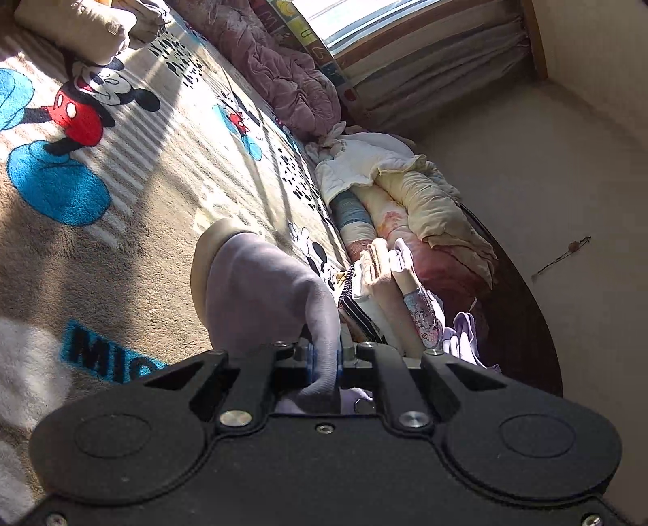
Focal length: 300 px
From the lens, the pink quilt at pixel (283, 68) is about 1280 millimetres away.
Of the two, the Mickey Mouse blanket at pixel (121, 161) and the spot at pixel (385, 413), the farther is the Mickey Mouse blanket at pixel (121, 161).
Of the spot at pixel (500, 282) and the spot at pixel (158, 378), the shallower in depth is the spot at pixel (158, 378).
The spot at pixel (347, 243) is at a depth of 945 millimetres.
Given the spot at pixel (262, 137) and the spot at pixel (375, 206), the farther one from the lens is the spot at pixel (375, 206).
